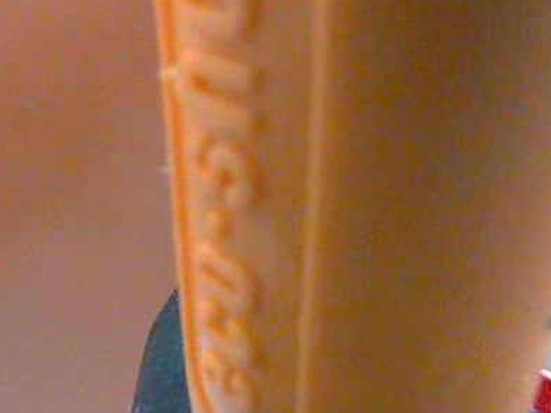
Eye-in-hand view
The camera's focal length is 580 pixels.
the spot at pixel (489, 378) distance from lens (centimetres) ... 6
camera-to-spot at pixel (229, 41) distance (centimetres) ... 5
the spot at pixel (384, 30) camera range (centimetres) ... 4
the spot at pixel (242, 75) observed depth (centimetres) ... 5
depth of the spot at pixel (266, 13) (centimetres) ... 5
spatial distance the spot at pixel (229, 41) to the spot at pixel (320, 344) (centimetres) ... 3
